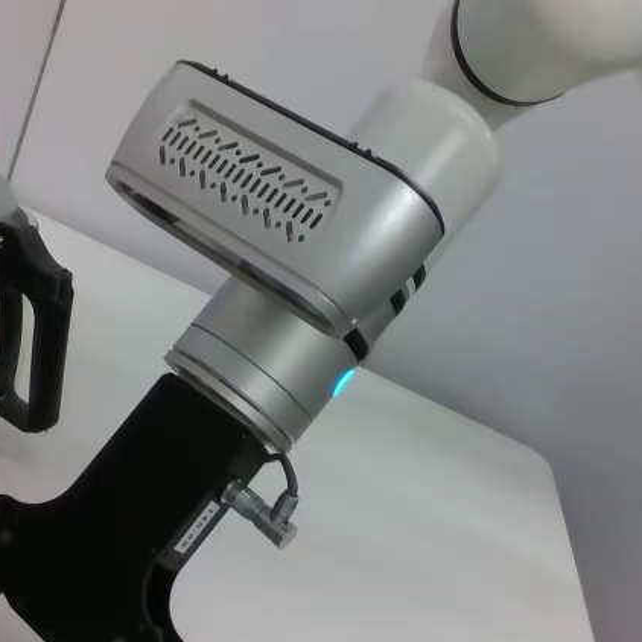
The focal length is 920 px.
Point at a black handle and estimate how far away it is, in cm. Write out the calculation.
Pixel: (23, 266)
Edge pixels: (28, 431), (30, 222)
Span in the image = sqrt((30 - 28)^2 + (431 - 222)^2) = 209 px
True span ≈ 11.4 cm
Distance = focal length * true span / span in the image = 920 * 11.4 / 209 = 50.2 cm
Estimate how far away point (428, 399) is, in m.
0.937
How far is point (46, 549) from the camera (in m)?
0.302
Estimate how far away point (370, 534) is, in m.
0.611
